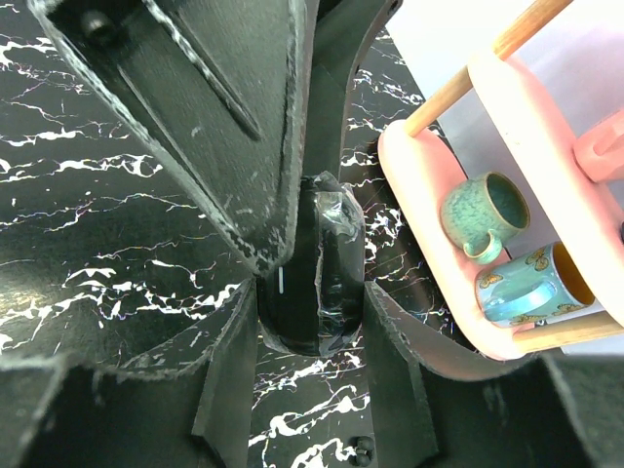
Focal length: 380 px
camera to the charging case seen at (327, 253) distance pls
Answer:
5 inches
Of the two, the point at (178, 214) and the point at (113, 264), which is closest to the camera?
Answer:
the point at (113, 264)
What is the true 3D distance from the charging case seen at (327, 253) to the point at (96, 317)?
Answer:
10 inches
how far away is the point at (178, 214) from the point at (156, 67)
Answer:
12 inches
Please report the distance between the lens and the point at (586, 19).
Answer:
21 inches
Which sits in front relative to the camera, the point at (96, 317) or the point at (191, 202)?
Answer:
the point at (96, 317)
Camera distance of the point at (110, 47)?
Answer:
4 inches
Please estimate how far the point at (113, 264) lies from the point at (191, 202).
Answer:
4 inches
